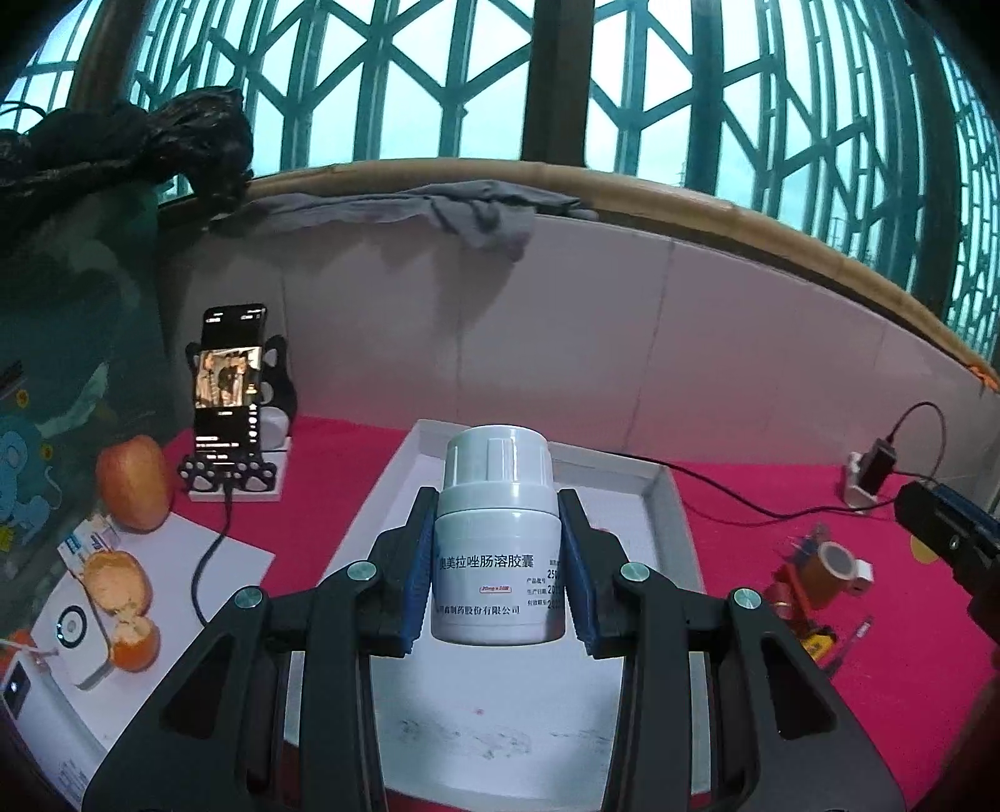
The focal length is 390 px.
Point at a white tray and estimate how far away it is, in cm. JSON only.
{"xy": [477, 728], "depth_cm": 17.0}
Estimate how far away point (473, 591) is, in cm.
8.4
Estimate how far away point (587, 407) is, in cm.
40.5
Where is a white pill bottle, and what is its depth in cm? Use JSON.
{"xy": [498, 528], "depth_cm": 8.8}
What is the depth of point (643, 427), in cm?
41.3
